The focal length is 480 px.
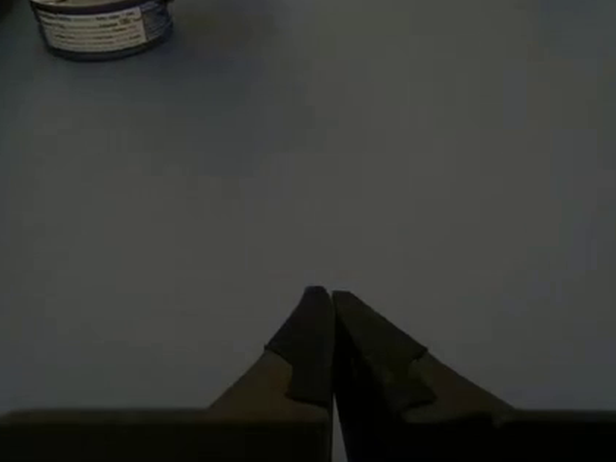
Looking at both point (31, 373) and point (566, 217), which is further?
point (566, 217)

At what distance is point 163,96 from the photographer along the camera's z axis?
256 mm

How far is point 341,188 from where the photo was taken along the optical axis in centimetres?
20.3

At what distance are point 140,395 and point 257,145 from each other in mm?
127

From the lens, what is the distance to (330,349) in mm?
76

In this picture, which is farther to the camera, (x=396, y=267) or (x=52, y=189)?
(x=52, y=189)

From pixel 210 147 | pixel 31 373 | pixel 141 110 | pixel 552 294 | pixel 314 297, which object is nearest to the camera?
pixel 314 297

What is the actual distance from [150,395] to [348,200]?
0.349ft

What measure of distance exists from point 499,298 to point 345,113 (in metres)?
0.12

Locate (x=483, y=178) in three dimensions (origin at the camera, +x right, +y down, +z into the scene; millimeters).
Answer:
(76, -23, 208)

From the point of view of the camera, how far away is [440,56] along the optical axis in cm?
29.0

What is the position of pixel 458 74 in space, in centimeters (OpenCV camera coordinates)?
(8.6, -9.0, 27.5)

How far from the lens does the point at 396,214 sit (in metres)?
0.19

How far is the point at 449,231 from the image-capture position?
186 mm

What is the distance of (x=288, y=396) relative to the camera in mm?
60

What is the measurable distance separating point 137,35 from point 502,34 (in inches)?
9.14

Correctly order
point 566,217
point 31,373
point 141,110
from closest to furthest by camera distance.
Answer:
point 31,373
point 566,217
point 141,110

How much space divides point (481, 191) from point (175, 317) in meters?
0.13

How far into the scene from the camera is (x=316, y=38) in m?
0.31

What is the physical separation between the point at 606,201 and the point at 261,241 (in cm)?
14.3

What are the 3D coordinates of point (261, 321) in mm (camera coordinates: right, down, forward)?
(-15, 30, 155)

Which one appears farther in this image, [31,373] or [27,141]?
[27,141]

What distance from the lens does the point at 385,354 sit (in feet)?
0.24
